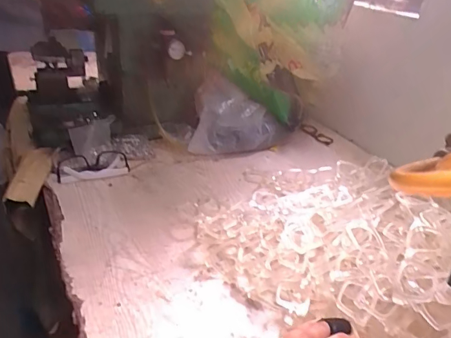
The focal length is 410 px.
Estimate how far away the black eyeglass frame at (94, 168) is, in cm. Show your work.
Edge pixels: (55, 171), (128, 161)
Physical size ≈ 16.0 cm
Apparent size = √((128 − 55)² + (171 − 161)²) = 74 px
Distance from the camera = focal length × physical size ÷ apparent size = 410 × 16.0 ÷ 74 = 88.6 cm
